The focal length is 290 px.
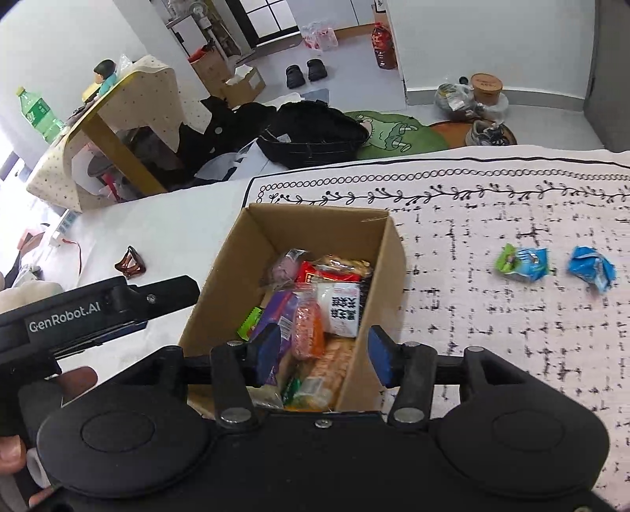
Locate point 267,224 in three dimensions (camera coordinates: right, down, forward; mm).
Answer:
(-61, -37, 312)

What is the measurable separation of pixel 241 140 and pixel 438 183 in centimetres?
113.7

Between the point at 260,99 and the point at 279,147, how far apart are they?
99.7cm

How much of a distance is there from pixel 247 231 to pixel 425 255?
19.6 centimetres

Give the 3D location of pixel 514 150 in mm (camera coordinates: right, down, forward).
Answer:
(272, -154, 334)

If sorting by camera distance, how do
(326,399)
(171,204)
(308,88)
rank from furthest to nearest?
1. (308,88)
2. (171,204)
3. (326,399)

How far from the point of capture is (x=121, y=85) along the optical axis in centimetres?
50.6

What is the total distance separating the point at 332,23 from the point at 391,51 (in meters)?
0.96

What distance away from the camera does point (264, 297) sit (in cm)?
34.1

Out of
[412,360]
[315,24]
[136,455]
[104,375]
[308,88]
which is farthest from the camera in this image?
[315,24]

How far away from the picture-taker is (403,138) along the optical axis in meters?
1.07

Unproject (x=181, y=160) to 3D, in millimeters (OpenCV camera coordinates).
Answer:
(-681, -469, 1238)

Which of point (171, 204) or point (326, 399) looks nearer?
point (326, 399)

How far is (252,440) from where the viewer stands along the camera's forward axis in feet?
0.16

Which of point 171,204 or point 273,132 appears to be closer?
point 171,204

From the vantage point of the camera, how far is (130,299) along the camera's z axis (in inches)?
4.31

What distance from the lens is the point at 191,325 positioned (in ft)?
0.80

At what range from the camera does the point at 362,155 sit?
108.3 cm

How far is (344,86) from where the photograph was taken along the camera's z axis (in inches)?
56.04

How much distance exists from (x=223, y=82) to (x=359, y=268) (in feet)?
6.16

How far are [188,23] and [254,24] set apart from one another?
0.75 m

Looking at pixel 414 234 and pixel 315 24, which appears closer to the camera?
pixel 414 234

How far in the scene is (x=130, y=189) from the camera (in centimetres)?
114.5
